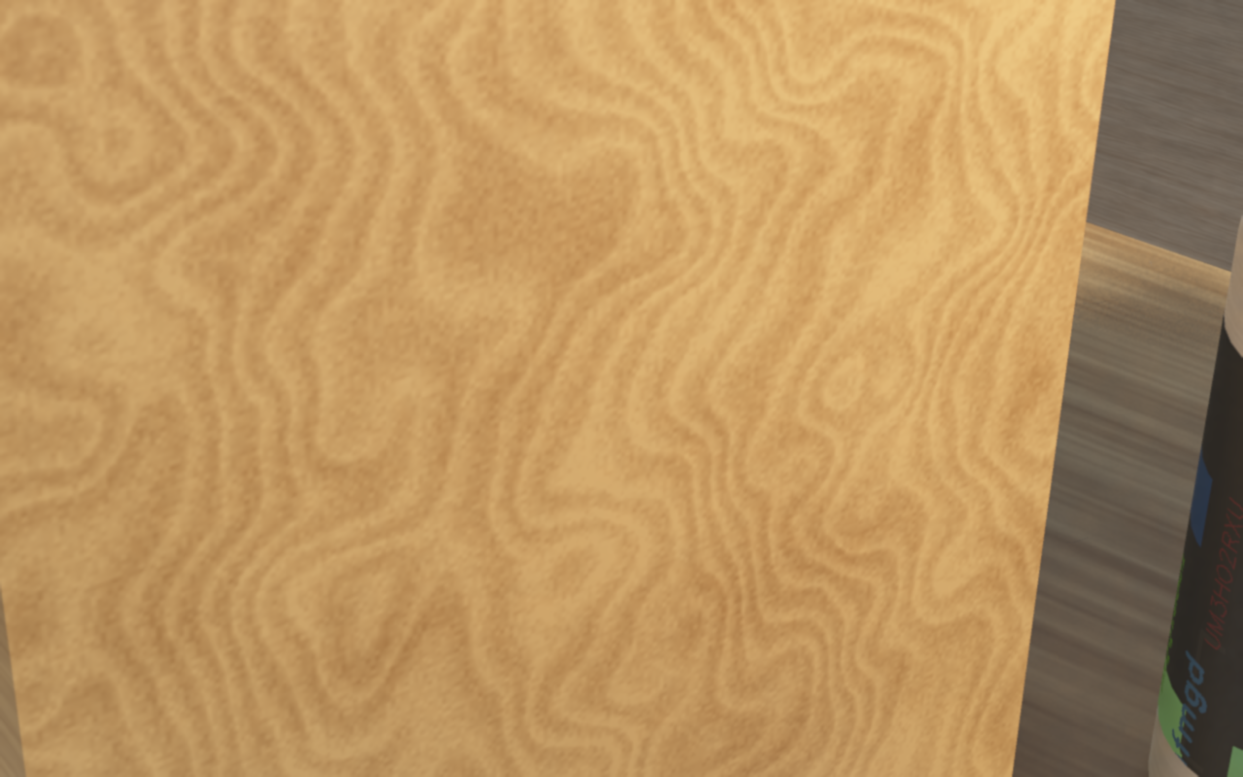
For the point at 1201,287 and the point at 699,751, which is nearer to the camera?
the point at 699,751

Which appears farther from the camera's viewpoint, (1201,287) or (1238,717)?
(1201,287)

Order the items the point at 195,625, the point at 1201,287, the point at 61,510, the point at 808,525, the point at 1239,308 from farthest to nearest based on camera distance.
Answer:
the point at 1201,287
the point at 1239,308
the point at 808,525
the point at 195,625
the point at 61,510

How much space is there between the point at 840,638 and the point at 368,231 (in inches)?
5.34

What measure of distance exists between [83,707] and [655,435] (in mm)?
93

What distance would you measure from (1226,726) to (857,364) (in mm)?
124

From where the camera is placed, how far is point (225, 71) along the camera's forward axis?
1.040 feet

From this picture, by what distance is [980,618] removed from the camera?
46.2 cm

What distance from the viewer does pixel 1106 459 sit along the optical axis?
610 millimetres

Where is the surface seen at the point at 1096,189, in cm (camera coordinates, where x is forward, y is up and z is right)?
(245.5, 18.2, 43.7)

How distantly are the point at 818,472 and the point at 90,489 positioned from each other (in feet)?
0.42

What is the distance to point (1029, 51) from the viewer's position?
40.1cm

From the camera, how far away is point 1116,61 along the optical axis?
8.792 feet

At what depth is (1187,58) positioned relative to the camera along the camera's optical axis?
2.69 m

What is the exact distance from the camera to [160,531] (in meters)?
0.34

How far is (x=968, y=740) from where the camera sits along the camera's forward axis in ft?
1.57

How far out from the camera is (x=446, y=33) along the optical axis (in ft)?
1.09

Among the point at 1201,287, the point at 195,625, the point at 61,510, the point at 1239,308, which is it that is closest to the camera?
the point at 61,510

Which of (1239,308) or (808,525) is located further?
(1239,308)

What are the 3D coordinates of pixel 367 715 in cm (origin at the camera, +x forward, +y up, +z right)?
(38.3, -4.7, -3.6)

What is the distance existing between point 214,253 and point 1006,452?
0.540 feet

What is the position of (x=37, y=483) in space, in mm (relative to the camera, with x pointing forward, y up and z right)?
(329, -12, -72)

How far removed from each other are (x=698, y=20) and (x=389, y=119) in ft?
0.16
